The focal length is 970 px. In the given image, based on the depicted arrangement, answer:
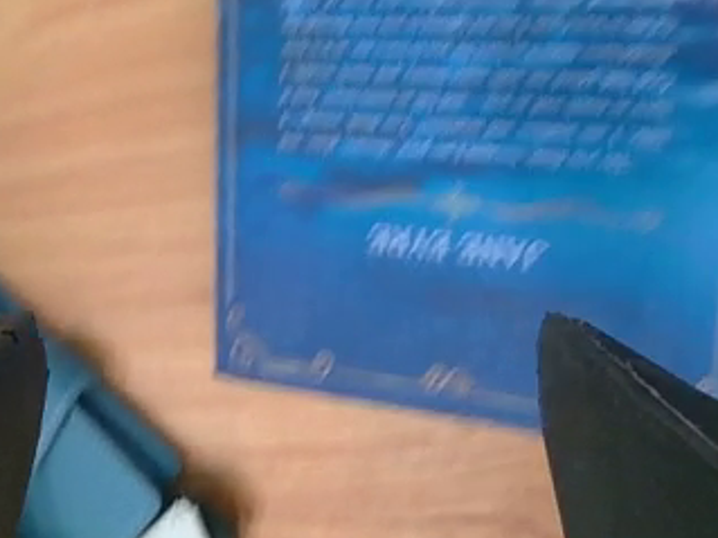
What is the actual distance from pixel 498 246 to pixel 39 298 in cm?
17.3

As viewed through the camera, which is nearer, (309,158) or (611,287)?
(611,287)

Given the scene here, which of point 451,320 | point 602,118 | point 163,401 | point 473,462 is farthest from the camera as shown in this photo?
point 163,401

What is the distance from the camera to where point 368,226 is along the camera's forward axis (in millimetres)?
259

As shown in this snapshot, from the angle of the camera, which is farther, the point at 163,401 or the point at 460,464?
the point at 163,401

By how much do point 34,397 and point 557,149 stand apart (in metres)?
0.143

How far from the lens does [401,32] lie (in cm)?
24.6

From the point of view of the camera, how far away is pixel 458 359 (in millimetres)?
257

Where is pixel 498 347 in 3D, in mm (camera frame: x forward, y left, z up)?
(252, -35, -20)

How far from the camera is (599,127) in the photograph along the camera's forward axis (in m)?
0.232

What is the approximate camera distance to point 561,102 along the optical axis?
0.234m

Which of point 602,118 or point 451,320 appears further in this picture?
point 451,320

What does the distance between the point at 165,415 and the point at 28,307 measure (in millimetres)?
65

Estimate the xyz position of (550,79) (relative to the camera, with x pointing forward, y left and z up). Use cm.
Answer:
(23.4, -4.6, 4.6)

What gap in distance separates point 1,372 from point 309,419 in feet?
0.617

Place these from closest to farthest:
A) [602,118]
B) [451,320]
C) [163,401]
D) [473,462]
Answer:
1. [602,118]
2. [451,320]
3. [473,462]
4. [163,401]

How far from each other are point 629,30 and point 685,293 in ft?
0.205

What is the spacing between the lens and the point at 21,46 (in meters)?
0.319

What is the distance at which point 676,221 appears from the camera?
22.9 centimetres

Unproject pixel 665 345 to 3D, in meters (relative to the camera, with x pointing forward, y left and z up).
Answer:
(0.235, -0.072, -0.018)

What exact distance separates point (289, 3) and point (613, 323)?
0.118 meters

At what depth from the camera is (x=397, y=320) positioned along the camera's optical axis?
0.261m

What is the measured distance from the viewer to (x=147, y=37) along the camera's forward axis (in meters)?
0.302
